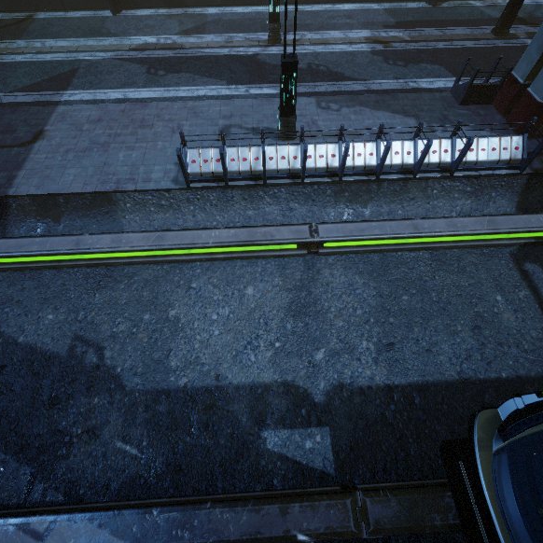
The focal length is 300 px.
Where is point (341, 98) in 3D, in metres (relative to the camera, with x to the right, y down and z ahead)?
(2.84, -6.98, 12.10)

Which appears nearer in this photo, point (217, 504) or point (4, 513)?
point (217, 504)

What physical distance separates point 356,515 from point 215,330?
16.3 ft

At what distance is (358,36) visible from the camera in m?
15.2

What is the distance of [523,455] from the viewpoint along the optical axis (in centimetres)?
402

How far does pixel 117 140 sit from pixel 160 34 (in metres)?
8.66

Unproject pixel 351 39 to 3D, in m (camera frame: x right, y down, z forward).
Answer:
(3.95, -11.46, 14.88)

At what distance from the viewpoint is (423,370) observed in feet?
24.4

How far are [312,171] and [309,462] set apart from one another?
7.97 metres

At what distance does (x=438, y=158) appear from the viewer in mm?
9481

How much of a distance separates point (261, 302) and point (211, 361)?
209 centimetres

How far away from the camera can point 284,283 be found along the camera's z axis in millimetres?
8829

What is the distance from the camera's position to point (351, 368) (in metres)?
7.48

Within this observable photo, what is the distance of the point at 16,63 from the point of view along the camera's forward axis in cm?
1388

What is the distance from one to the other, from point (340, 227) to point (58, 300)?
27.8ft

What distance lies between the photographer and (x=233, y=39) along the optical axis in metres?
15.1

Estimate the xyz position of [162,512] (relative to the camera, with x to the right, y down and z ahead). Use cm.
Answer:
(-199, 443, 544)

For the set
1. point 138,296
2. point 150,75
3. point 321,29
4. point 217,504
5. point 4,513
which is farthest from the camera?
point 321,29

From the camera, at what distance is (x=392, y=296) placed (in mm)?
8560

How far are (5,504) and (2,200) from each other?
27.3 ft

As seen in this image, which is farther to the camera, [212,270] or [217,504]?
[212,270]

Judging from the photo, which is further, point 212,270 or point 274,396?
point 212,270

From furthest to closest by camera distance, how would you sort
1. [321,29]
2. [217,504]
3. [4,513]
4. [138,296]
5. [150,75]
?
[321,29], [150,75], [138,296], [4,513], [217,504]
